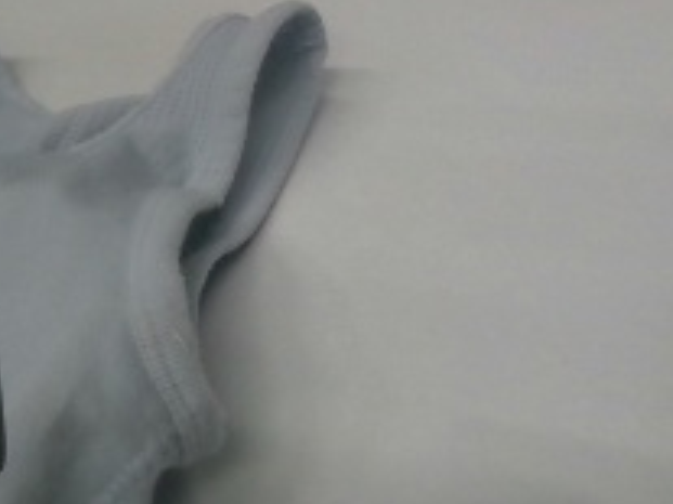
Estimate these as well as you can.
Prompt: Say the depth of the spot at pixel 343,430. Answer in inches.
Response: 7.0

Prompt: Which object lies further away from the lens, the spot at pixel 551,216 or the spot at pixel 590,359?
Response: spot at pixel 551,216

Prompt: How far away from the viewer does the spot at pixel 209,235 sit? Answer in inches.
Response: 8.7

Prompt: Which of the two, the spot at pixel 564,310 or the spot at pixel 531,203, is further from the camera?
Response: spot at pixel 531,203

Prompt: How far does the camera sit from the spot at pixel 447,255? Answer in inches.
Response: 8.5

